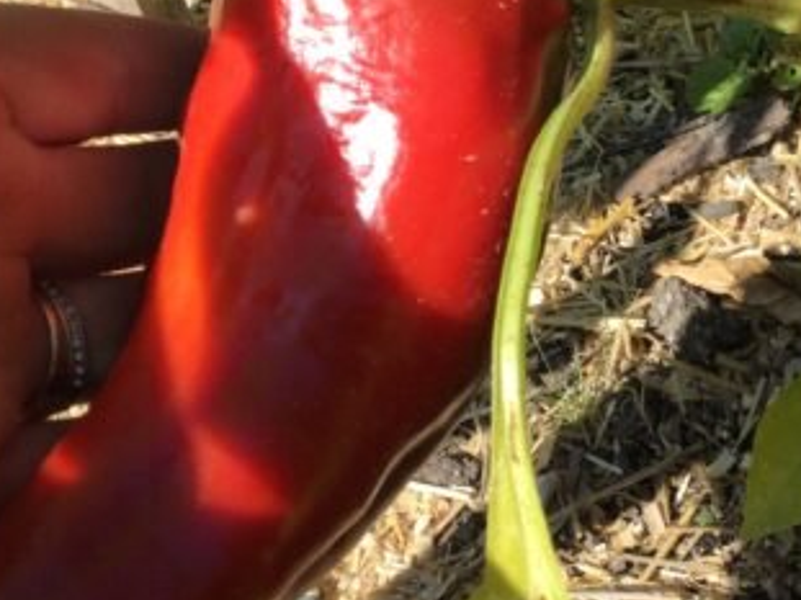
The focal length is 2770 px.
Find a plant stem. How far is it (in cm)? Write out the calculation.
Position in the image: (508, 354)
Edges: (513, 585), (601, 3)
Size in the image = sqrt((601 - 513)^2 + (585 - 3)^2) = 589 px
Physical size: about 9.2 cm
Depth = focal length * physical size / size in the image = 2770 * 9.2 / 589 = 43.3 cm
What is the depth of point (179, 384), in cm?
47.8
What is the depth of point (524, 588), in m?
0.433
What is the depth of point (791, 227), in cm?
74.7
